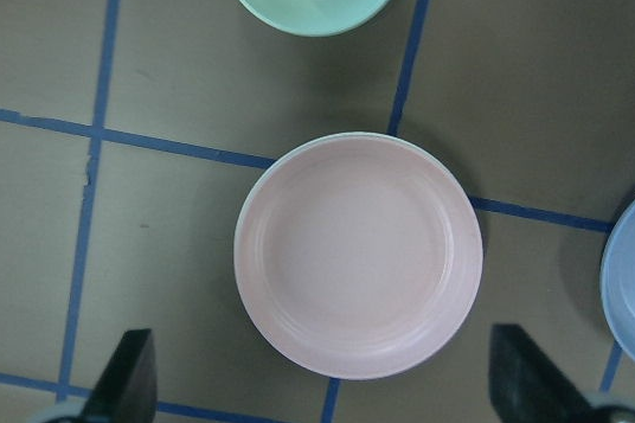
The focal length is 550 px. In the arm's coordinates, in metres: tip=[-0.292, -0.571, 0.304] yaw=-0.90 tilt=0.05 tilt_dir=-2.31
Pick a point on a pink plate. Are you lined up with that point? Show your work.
Pink plate: at (360, 250)
Where the gripper would land: (288, 159)
Gap right in the picture ~ 0.063 m
Gap up in the picture ~ -0.086 m
Picture right, in the arm's axes = (cos(yaw), sin(yaw)) = (cos(-0.90), sin(-0.90)) = (0.622, -0.783)
Picture up, in the arm's axes = (-sin(yaw), cos(yaw)) = (0.783, 0.622)
Move = gap right * picture right + gap up * picture up = 0.063 * (0.622, -0.783) + (-0.086) * (0.783, 0.622) = (-0.028, -0.103) m
New position = tip + move = (-0.292, -0.571) + (-0.028, -0.103) = (-0.320, -0.674) m
Distance to move = sqrt((-0.028)**2 + (-0.103)**2) = 0.107 m
Lined up (within 0.02 m)? 0.107 >= 0.02, so no
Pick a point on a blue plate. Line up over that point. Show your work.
Blue plate: at (626, 264)
Where the gripper would land: (288, 159)
Gap right in the picture ~ 0.297 m
Gap up in the picture ~ -0.102 m
Picture right, in the arm's axes = (cos(yaw), sin(yaw)) = (cos(-0.90), sin(-0.90)) = (0.622, -0.783)
Picture up, in the arm's axes = (-sin(yaw), cos(yaw)) = (0.783, 0.622)
Move = gap right * picture right + gap up * picture up = 0.297 * (0.622, -0.783) + (-0.102) * (0.783, 0.622) = (0.105, -0.296) m
New position = tip + move = (-0.292, -0.571) + (0.105, -0.296) = (-0.187, -0.867) m
Distance to move = sqrt(0.105**2 + (-0.296)**2) = 0.314 m
Lined up already (within 0.02 m)? 0.314 >= 0.02, so no
